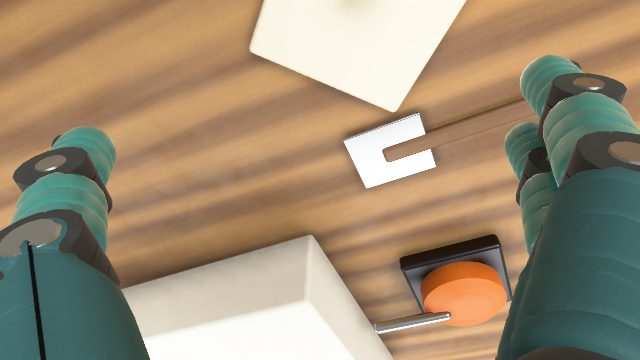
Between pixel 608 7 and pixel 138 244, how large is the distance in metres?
0.493

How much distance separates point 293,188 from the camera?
1.248 feet

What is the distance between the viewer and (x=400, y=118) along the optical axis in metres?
0.322

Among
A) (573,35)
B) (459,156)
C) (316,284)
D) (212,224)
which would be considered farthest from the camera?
(212,224)

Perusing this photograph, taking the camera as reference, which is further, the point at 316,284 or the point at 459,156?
the point at 316,284

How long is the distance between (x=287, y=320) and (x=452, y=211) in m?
0.201

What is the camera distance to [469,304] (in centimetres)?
40.8

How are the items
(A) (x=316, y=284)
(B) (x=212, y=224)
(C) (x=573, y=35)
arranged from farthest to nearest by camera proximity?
1. (B) (x=212, y=224)
2. (A) (x=316, y=284)
3. (C) (x=573, y=35)

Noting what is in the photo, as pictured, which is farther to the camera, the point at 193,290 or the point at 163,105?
the point at 193,290

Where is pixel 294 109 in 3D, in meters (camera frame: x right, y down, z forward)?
(-0.022, -0.061, 0.325)

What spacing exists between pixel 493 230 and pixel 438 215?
0.218ft

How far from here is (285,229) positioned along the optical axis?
1.370ft

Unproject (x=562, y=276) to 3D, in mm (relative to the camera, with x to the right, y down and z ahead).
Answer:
(33, 13, 51)

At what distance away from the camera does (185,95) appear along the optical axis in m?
0.320

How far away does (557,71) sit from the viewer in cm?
10.5

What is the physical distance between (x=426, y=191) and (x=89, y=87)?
320 mm

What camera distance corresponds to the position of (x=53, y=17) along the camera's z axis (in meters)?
0.283

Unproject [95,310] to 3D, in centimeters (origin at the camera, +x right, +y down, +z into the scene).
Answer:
(-3.8, 2.2, 6.4)

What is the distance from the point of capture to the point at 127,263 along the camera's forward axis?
0.463m

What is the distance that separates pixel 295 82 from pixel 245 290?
22.0 centimetres

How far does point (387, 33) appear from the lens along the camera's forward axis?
0.903ft

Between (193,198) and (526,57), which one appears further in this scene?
(193,198)

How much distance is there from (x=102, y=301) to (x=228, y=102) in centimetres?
27.4
